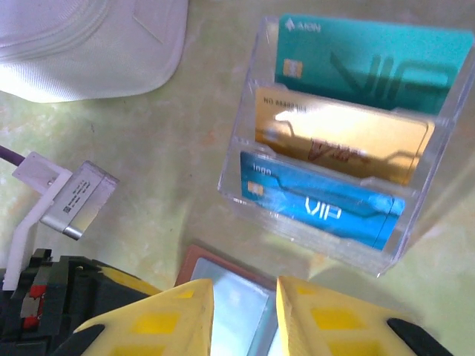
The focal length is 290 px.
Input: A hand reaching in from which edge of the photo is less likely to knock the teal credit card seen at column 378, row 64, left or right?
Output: left
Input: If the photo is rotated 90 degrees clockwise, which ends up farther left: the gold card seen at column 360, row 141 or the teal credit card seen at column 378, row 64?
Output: the gold card
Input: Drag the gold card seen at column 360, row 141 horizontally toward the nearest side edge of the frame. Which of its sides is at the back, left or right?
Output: left
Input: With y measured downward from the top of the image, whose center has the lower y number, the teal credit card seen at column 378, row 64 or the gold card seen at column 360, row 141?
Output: the teal credit card
